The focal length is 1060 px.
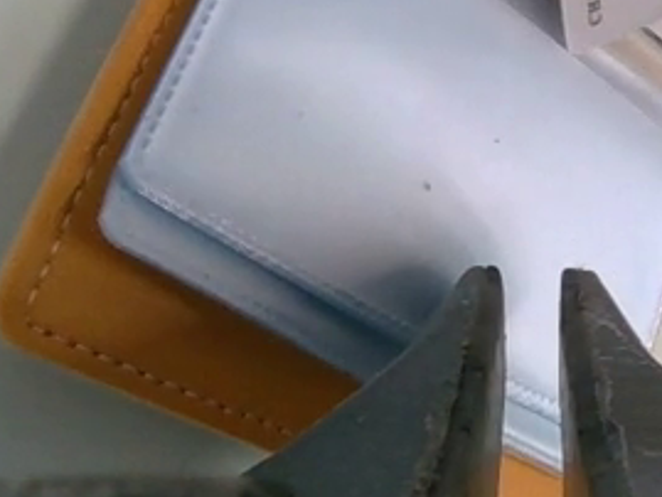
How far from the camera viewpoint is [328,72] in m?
0.140

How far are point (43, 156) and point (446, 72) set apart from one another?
0.055 m

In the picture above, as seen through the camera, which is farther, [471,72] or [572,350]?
[471,72]

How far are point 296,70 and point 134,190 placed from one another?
0.027m

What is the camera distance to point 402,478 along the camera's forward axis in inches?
3.14

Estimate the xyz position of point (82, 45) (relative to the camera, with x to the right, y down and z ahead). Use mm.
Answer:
(-29, -25, 135)

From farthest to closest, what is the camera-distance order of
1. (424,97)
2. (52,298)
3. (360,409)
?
(424,97) → (52,298) → (360,409)

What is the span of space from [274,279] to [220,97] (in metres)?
0.023

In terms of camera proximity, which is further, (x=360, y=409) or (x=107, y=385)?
(x=107, y=385)

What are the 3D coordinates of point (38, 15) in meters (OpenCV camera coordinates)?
(-0.034, -0.028, 0.132)

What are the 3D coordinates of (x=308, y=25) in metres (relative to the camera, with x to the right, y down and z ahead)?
(-0.002, -0.029, 0.138)

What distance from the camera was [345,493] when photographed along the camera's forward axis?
7.7cm

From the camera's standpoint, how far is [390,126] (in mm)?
144

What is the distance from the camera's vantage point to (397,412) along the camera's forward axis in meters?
0.095

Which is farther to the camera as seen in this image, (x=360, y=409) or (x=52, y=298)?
(x=52, y=298)

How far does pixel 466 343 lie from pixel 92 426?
0.155 feet

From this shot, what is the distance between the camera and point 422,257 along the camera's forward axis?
14.6 cm

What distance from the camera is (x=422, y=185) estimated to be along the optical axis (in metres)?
0.147

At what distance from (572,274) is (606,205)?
0.102 ft

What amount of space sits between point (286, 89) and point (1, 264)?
3.8 cm

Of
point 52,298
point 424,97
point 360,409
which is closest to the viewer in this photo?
point 360,409

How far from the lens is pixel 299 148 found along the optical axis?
13.7cm

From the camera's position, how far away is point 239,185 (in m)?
0.132
